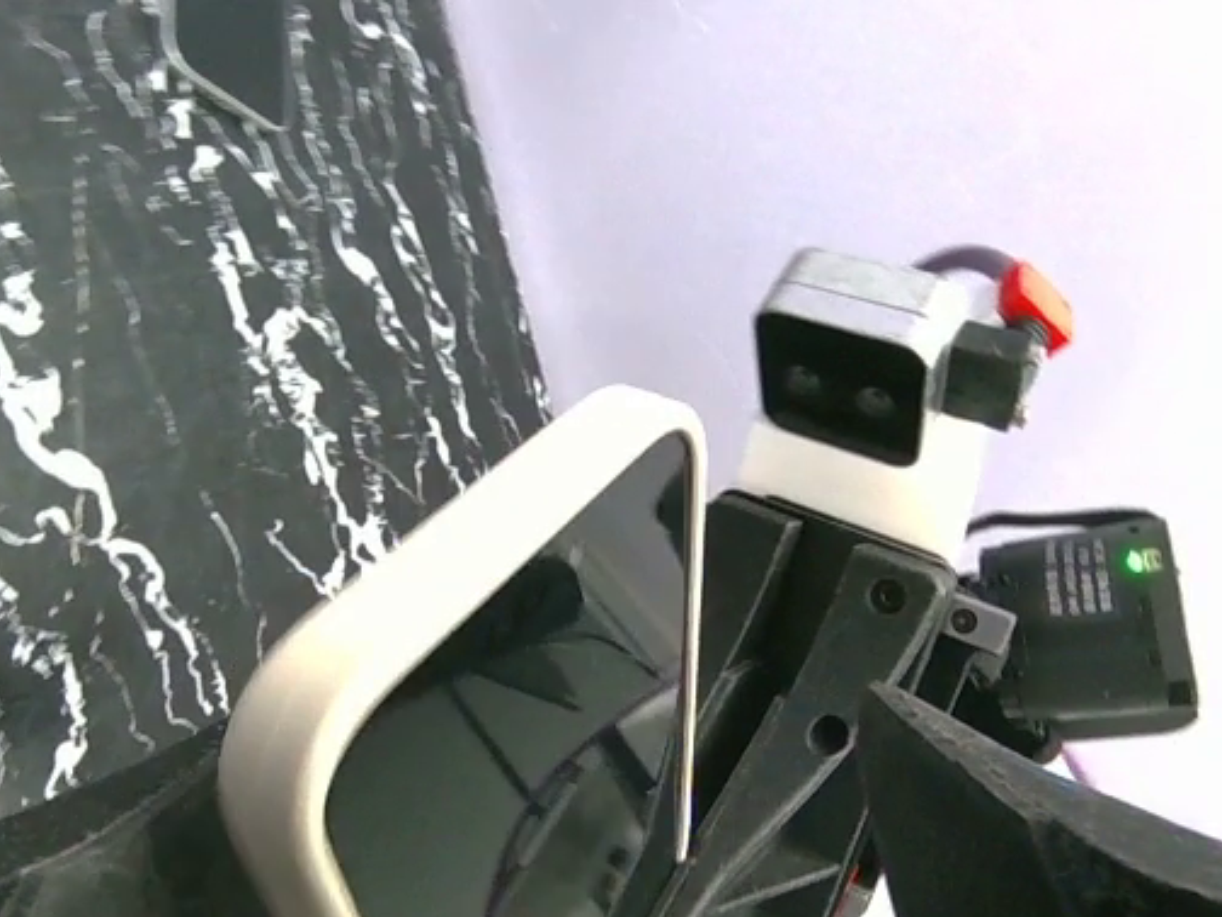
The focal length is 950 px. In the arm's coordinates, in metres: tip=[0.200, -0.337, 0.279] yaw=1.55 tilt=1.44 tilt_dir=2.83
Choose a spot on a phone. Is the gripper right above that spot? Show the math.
Phone: pixel (229, 47)
Spot straight below the gripper: (595, 705)
Offset right in the picture ≈ 0.082 m (measured in the arm's xy plane; from this camera angle, the point appears left of the landing spot)
Offset up in the picture ≈ 0.362 m
Picture right, in the arm's axes = (cos(yaw), sin(yaw)) = (cos(1.55), sin(1.55)) = (0.021, 1.000)
Picture up, in the arm's axes = (-sin(yaw), cos(yaw)) = (-1.000, 0.021)
Move = offset right · picture right + offset up · picture up = 0.082 · (0.021, 1.000) + 0.362 · (-1.000, 0.021) = (-0.360, 0.090) m
Target = tip + move = (0.200, -0.337) + (-0.360, 0.090) = (-0.160, -0.247) m
Length of the move = √((-0.360)² + 0.090²) = 0.371 m
Lined up (within 0.02 m)? 0.371 ≥ 0.02, so no
